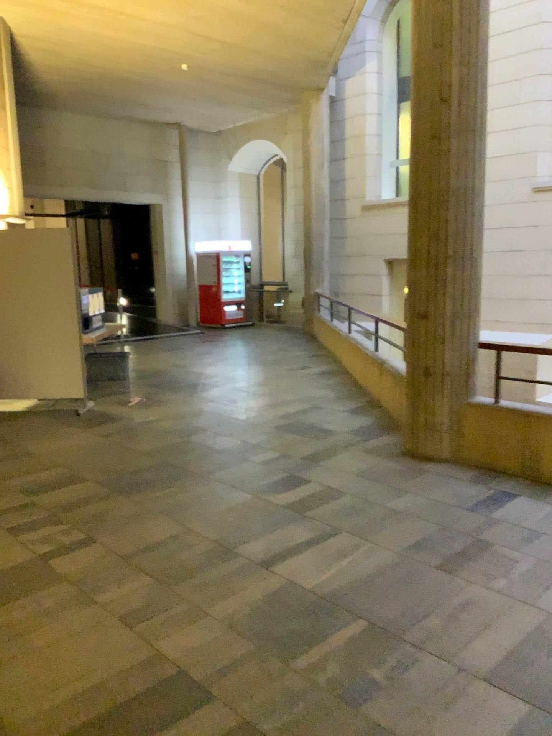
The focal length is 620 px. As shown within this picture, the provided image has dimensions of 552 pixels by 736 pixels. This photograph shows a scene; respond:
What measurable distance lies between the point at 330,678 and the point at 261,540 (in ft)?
3.86

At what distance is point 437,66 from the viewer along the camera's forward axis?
13.9 ft

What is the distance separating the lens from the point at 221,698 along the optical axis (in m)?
2.19

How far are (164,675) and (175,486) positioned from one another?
198 cm

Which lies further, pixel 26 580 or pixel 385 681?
pixel 26 580

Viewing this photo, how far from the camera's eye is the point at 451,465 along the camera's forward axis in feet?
15.0

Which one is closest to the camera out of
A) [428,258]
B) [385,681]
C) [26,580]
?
[385,681]

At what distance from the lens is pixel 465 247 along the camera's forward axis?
442cm

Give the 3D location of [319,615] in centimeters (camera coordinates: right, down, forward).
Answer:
(19, 112, 269)

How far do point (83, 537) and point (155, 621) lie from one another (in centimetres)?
101

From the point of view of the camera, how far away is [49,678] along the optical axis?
2.33m

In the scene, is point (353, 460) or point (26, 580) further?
point (353, 460)

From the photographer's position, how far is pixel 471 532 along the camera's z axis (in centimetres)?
346

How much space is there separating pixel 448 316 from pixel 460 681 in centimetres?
280

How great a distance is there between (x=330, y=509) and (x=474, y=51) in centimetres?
327

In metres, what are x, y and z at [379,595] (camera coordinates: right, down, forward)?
(0.48, 1.09, 2.84)

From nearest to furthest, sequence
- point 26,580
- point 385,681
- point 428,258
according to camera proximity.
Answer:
point 385,681
point 26,580
point 428,258

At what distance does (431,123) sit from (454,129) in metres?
0.17

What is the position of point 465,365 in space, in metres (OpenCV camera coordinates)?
(1.42, 0.04, 4.57)

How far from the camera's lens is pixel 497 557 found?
316cm

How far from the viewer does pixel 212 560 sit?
3193 millimetres

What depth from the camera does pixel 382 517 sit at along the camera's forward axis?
368 centimetres
